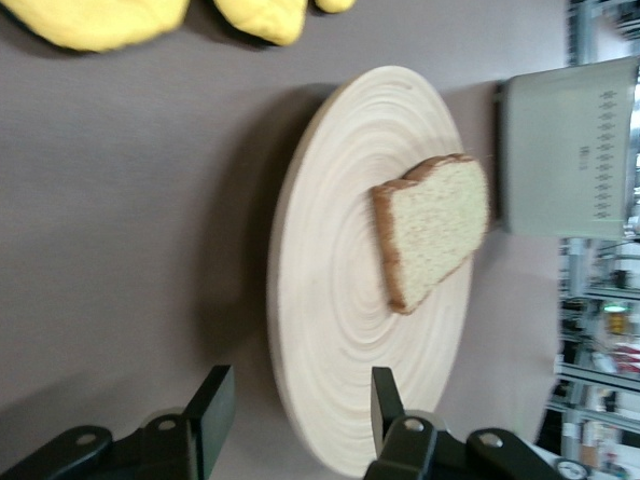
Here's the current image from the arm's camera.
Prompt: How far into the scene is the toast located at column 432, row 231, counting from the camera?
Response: 36.4 cm, roughly.

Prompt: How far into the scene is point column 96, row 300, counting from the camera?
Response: 18.1 cm, roughly.

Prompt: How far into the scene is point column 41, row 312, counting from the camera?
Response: 16.4 cm, roughly.

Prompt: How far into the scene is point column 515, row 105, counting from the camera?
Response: 59.7 cm, roughly.

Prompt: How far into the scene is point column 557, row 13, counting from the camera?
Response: 99.7 cm, roughly.

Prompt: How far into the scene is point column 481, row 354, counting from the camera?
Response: 64.3 cm, roughly.

